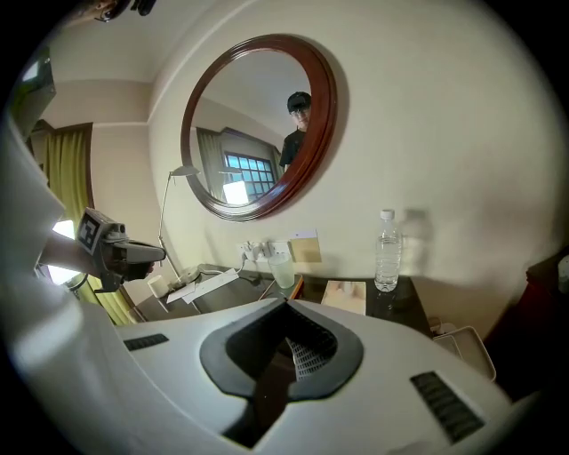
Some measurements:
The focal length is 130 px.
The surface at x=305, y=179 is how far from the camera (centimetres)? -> 36.2 centimetres
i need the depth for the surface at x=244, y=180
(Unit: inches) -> 18.9 inches
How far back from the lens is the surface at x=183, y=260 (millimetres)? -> 1076 millimetres
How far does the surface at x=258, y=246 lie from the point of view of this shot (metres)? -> 0.528 metres
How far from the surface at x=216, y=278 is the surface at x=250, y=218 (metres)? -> 0.374 metres
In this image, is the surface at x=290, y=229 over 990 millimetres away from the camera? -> no
